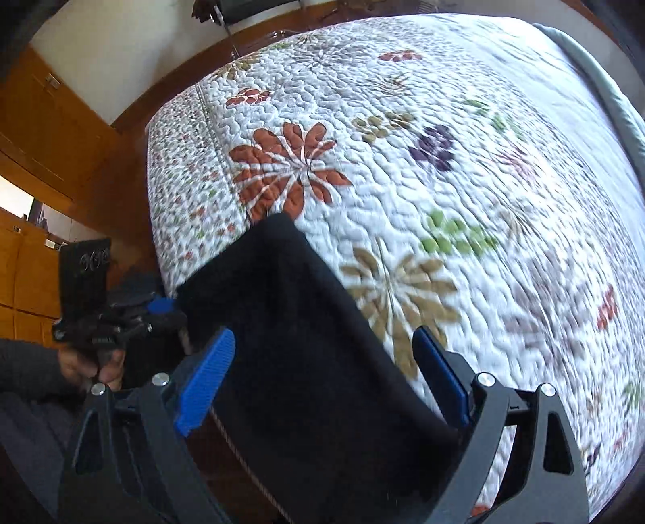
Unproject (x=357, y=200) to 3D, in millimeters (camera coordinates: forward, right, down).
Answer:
(280, 39, -75)

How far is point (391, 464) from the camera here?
0.620ft

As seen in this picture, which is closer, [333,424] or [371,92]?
[333,424]

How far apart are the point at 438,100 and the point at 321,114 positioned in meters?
0.201

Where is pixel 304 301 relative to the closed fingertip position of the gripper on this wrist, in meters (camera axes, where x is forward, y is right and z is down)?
(0.101, -0.020, -0.001)

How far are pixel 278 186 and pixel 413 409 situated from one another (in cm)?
30.2

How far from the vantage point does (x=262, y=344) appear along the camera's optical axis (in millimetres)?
228

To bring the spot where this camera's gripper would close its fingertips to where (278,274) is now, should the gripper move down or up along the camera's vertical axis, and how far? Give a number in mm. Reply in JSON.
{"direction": "up", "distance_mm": 27}

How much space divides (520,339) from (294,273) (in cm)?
26.7

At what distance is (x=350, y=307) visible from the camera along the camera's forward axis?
0.778 feet

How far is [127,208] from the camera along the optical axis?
1.108 meters

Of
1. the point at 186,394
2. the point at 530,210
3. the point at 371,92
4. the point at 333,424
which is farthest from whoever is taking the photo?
the point at 371,92

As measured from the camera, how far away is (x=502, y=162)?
0.273 metres

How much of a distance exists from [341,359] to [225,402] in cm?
14.4

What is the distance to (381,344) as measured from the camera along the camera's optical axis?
23.2 cm

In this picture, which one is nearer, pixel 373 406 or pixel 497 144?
pixel 373 406

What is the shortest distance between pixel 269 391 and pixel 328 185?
240mm

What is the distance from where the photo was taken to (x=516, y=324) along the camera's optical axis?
0.214m

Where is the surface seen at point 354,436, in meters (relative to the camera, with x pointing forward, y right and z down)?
(0.204, 0.031, 0.174)

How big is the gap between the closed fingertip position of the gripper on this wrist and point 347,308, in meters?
0.108

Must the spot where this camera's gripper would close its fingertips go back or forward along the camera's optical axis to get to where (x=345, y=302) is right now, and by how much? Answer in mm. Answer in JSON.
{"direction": "forward", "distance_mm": 106}

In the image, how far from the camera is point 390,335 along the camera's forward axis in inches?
9.43

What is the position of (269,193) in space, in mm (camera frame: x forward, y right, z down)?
(303, -70, -91)

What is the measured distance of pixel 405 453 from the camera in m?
0.190

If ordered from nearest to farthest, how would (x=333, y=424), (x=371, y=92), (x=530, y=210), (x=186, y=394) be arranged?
(x=186, y=394) < (x=333, y=424) < (x=530, y=210) < (x=371, y=92)

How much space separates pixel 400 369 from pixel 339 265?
12.8 cm

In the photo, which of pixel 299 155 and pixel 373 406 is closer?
pixel 373 406
